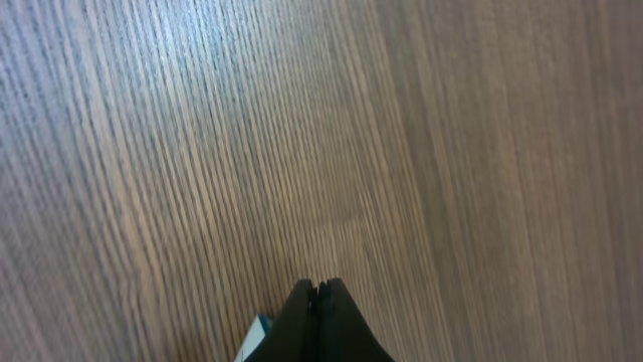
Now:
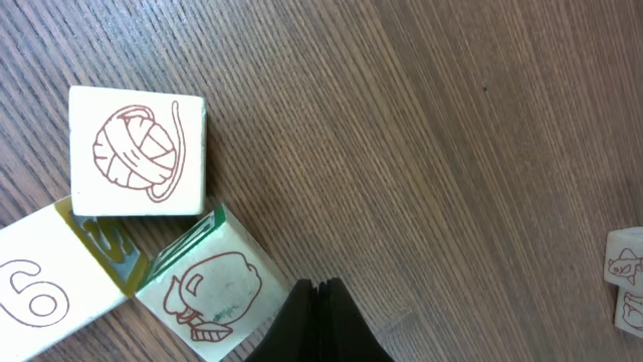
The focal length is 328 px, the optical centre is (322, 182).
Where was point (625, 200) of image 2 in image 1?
out of view
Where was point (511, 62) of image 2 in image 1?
[522, 316]
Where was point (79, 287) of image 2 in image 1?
out of view
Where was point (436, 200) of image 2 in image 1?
out of view
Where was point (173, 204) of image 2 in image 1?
out of view
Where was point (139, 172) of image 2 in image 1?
out of view
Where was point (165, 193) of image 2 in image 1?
out of view
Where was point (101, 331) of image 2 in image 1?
out of view
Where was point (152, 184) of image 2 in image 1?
out of view
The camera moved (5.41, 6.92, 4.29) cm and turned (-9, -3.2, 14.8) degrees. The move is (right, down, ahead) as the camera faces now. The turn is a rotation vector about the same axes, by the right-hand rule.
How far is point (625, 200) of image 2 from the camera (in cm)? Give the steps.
Same point in image 1: out of view, so can't triangulate
Depth ≈ 18.3 cm
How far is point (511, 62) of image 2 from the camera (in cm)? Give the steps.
Same point in image 1: (522, 316)
Lens distortion: small
Corrected for the turn = (522, 316) rotated by (9, 3.2, -14.8) degrees = (561, 207)
Parallax in y = 207 - 62 = 145 px
Pixels from centre = 207 - 182 = 25 px
Depth = (focal length * move down - pixels from centre * move ahead) / parallax = (328 * 6.92 - 25 * 4.29) / 145 = (2269.76 - 107.25) / 145 = 2162.51 / 145 = 14.9 cm
